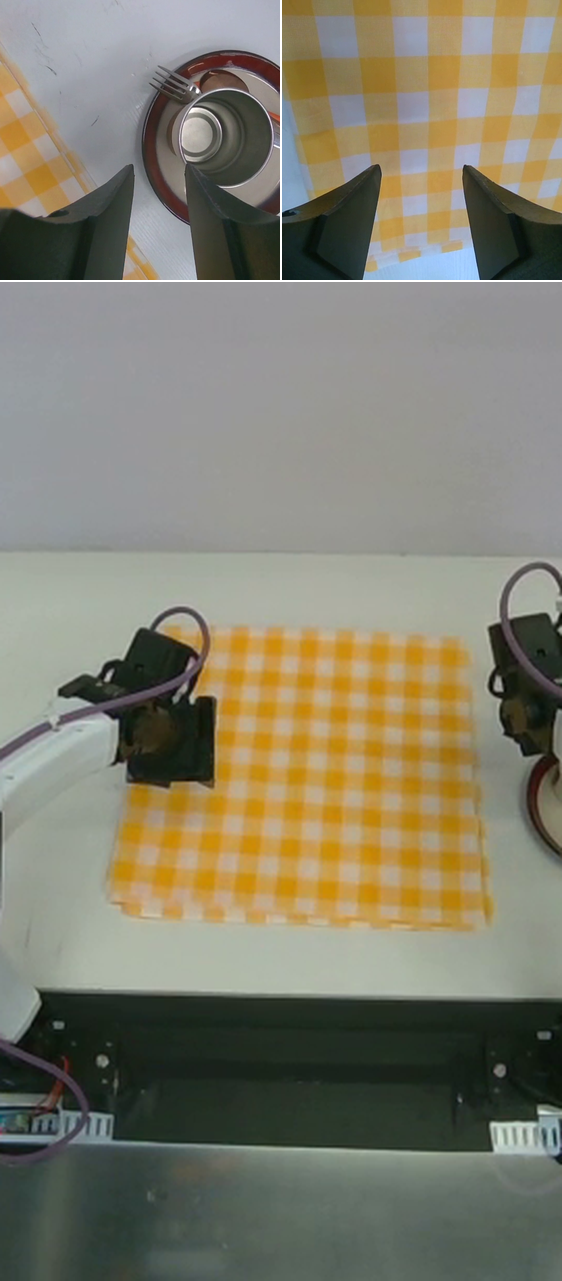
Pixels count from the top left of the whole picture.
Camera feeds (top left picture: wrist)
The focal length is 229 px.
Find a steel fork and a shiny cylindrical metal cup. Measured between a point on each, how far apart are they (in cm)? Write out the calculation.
Steel fork: at (175, 86), depth ≈ 24.0 cm
Shiny cylindrical metal cup: at (253, 157), depth ≈ 19.5 cm
Difference across the image ≈ 9.6 cm
Depth difference = 24.0 - 19.5 = 4.5 cm
Total distance = √(difference across the image² + depth difference²) = √(9.6² + 4.5²) = 10.6 cm
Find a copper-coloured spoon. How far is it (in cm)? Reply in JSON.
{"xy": [222, 80], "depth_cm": 25.3}
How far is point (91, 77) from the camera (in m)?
0.246
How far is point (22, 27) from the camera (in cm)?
23.3
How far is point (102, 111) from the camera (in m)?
0.249
